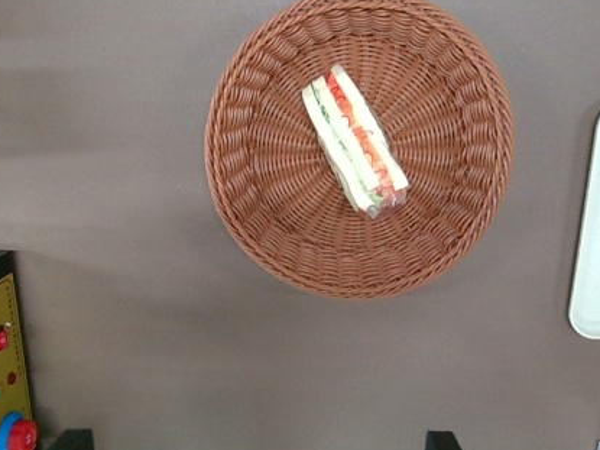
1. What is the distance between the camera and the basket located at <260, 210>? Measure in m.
Around 0.591 metres.
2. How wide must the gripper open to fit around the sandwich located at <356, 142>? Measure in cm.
Around 5.3 centimetres.
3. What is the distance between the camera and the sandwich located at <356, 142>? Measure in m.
Around 0.486 metres.
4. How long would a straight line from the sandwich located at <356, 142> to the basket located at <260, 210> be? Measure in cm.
Around 14.8 centimetres.
